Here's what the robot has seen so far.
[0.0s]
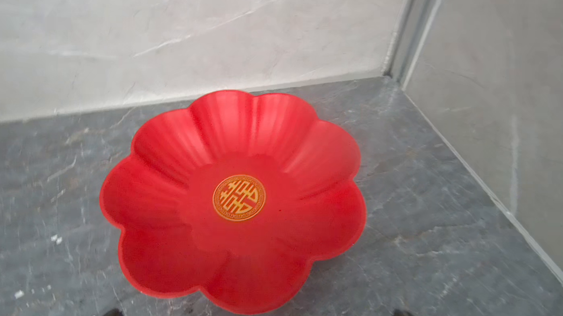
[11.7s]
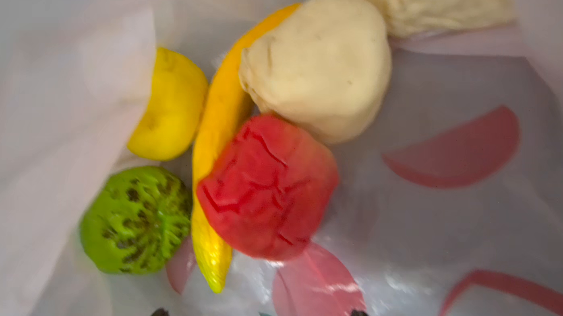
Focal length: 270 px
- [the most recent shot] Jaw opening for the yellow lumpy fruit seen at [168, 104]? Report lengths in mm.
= 32
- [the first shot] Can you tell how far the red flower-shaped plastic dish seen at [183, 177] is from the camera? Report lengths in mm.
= 328
